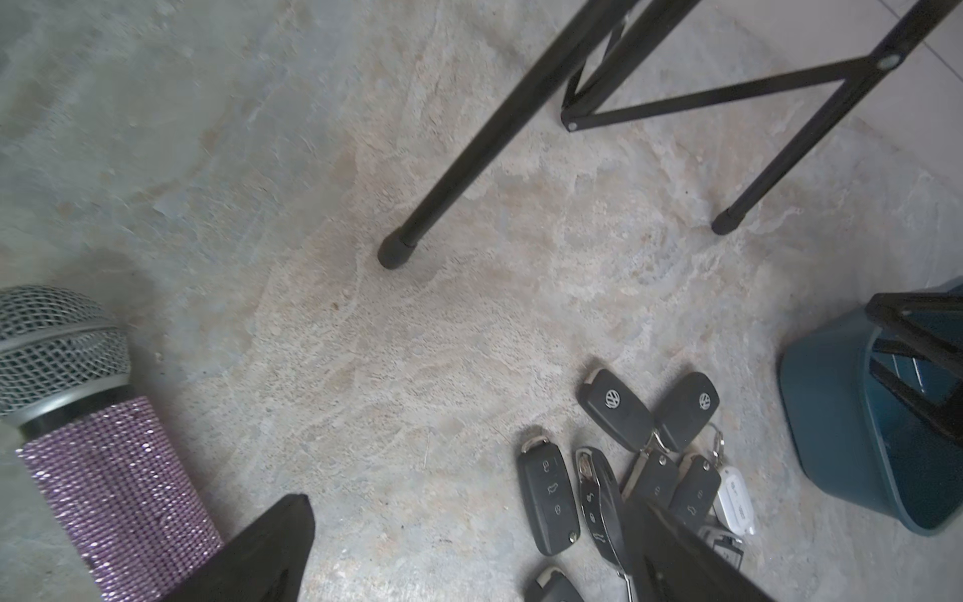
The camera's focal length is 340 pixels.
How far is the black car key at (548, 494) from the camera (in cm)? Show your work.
Real size: about 3.4 cm
Edges: (523, 501), (571, 489)
Size in pixels = sqrt((571 - 523)^2 + (501 - 489)^2) = 49 px
Depth = focal length * real size / size in pixels = 340 * 3.4 / 49 = 23.6 cm
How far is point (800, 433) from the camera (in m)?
0.306
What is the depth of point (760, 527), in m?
0.294
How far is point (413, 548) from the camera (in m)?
0.206
